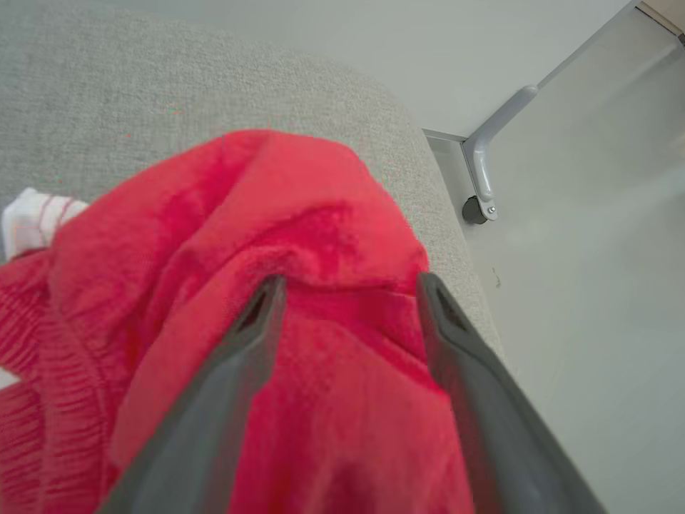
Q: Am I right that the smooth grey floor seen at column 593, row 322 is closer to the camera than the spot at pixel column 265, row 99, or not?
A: no
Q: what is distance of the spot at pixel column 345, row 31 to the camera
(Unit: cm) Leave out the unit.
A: 53
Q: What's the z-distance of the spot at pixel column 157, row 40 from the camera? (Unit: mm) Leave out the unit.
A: 197
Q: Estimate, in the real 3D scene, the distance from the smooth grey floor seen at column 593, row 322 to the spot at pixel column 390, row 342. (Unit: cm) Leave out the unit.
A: 86
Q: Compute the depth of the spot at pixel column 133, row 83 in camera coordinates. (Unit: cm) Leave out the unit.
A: 18
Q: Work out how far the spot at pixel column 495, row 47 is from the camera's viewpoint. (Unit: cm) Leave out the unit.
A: 61
